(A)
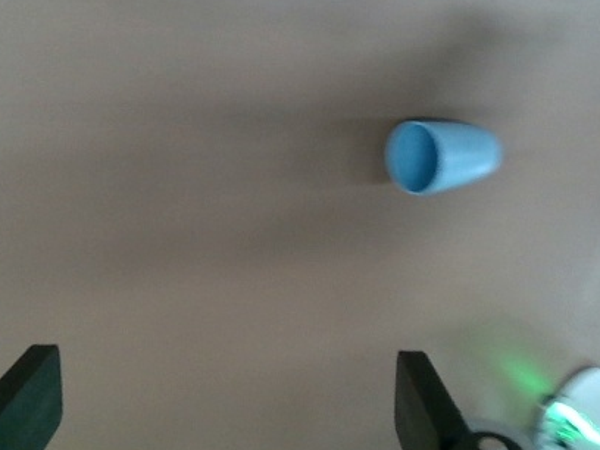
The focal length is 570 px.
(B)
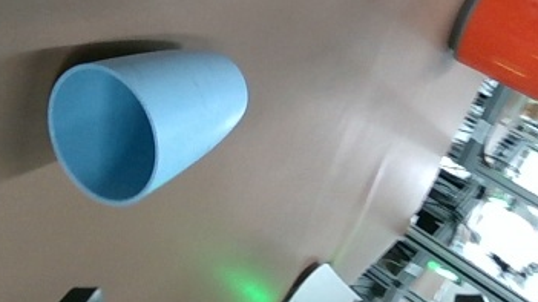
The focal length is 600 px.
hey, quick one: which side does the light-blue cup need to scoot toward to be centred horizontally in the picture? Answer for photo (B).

Right.

